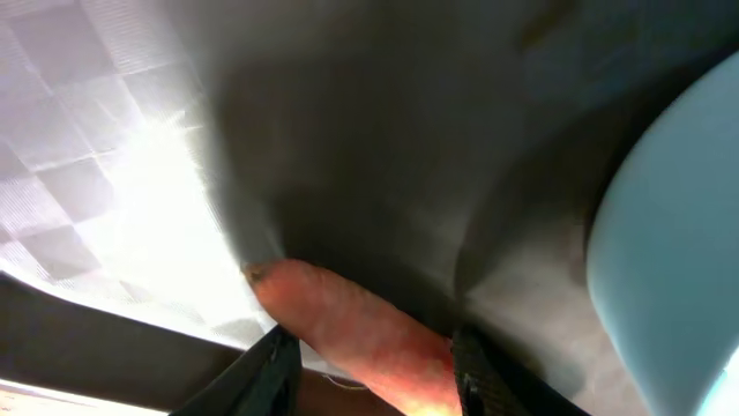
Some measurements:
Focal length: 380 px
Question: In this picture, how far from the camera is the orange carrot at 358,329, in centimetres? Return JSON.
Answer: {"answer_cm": 9}

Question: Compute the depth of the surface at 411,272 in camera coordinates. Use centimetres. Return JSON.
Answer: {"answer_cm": 10}

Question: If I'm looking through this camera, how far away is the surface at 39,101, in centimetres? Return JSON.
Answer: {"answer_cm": 7}

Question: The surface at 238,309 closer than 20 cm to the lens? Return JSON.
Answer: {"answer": true}

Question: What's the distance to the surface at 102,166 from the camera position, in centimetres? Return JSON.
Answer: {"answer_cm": 7}

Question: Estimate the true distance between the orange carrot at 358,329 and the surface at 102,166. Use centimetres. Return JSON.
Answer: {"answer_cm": 6}

